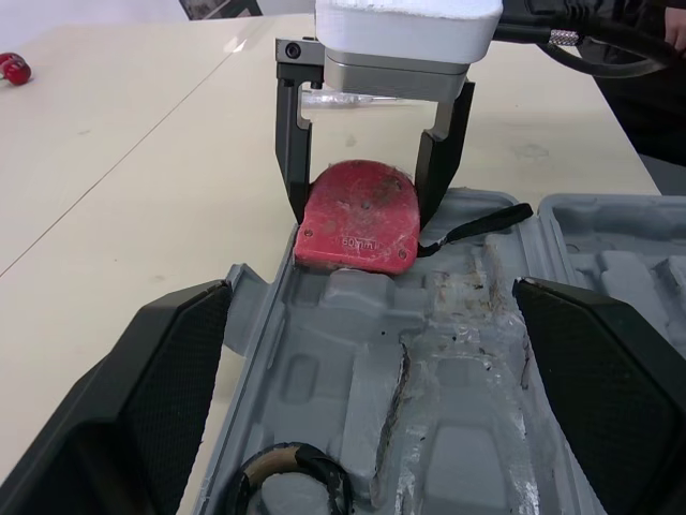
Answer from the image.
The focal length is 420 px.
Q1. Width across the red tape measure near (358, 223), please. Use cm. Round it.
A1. 6 centimetres

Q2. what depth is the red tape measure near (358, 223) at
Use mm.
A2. 204 millimetres

